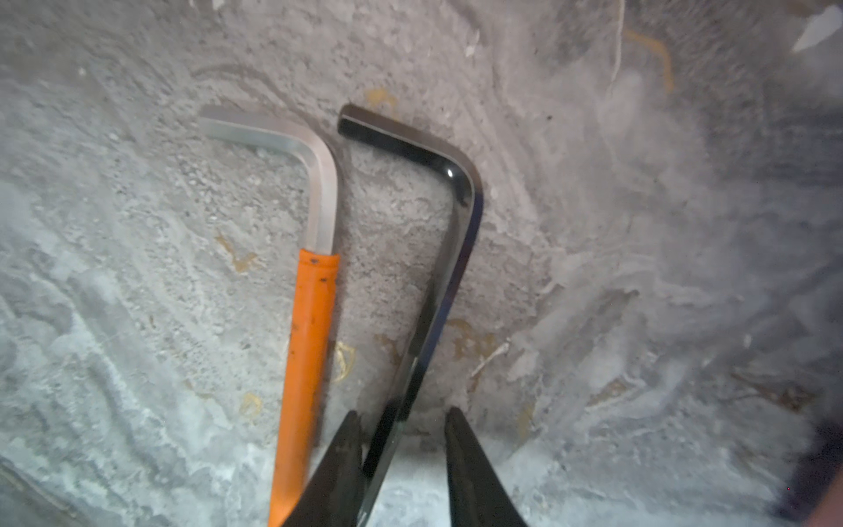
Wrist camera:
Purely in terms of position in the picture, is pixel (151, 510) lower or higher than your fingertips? lower
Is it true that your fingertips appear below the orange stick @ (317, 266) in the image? yes
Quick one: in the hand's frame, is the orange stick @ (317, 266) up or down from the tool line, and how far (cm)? 4.8 cm up
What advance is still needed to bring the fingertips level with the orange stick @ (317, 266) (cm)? roughly 1.3 cm
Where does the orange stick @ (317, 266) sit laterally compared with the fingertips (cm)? 2.3 cm left
